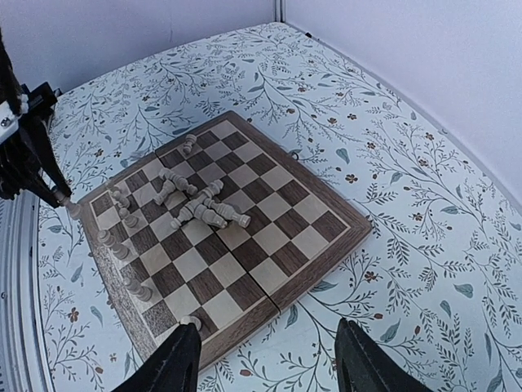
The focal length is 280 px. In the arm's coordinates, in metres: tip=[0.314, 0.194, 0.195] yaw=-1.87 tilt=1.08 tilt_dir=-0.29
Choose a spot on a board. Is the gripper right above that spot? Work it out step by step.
Board: at (231, 277)
Where the gripper would land: (271, 359)
Offset right in the image ≈ -0.038 m
Offset up in the image ≈ 0.083 m
Image right, in the arm's axes = (cos(yaw), sin(yaw)) = (cos(-1.87), sin(-1.87)) = (-0.295, -0.956)
Image up, in the arm's axes = (-sin(yaw), cos(yaw)) = (0.956, -0.295)
Move = offset right · image right + offset up · image up = -0.038 · (-0.295, -0.956) + 0.083 · (0.956, -0.295) = (0.091, 0.012) m
Target = tip + move = (0.314, 0.194) + (0.091, 0.012) = (0.405, 0.206) m
Length of the move = √(0.091² + 0.012²) = 0.092 m
Lined up (within 0.02 m)? 0.092 ≥ 0.02, so no
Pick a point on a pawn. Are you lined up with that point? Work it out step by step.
Pawn: at (129, 220)
Where the gripper would land: (271, 359)
Offset right in the image ≈ -0.167 m
Offset up in the image ≈ 0.149 m
Image right, in the arm's axes = (cos(yaw), sin(yaw)) = (cos(-1.87), sin(-1.87)) = (-0.295, -0.956)
Image up, in the arm's axes = (-sin(yaw), cos(yaw)) = (0.956, -0.295)
Move = offset right · image right + offset up · image up = -0.167 · (-0.295, -0.956) + 0.149 · (0.956, -0.295) = (0.192, 0.116) m
Target = tip + move = (0.314, 0.194) + (0.192, 0.116) = (0.506, 0.310) m
Length of the move = √(0.192² + 0.116²) = 0.224 m
Lined up (within 0.02 m)? 0.224 ≥ 0.02, so no
